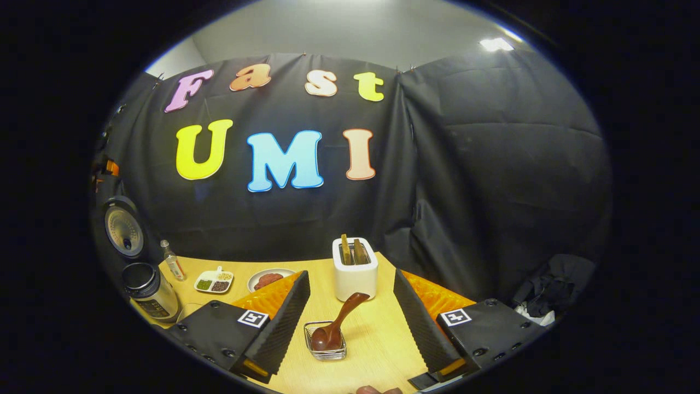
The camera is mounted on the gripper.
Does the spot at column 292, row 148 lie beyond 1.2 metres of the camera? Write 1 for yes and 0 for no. 0
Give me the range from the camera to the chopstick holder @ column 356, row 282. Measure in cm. approx. 43.8 centimetres
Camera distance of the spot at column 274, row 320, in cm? approx. 6.4 centimetres
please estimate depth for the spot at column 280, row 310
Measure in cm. approx. 7.5 centimetres
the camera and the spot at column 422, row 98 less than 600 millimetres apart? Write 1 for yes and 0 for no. 0
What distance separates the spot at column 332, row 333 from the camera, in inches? approx. 10.5 inches
